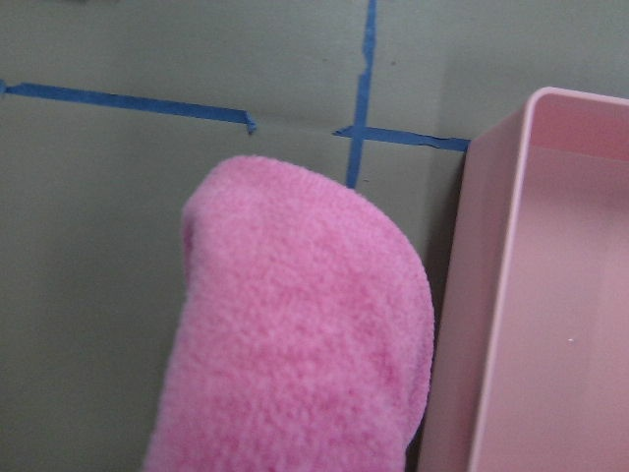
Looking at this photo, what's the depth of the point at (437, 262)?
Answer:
37.0 cm
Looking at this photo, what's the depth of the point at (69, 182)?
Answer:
34.4 cm
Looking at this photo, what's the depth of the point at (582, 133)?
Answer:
33.8 cm
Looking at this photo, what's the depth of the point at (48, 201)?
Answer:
34.3 cm
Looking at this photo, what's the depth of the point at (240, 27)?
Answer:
35.0 cm
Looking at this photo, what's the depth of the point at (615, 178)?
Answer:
37.8 cm
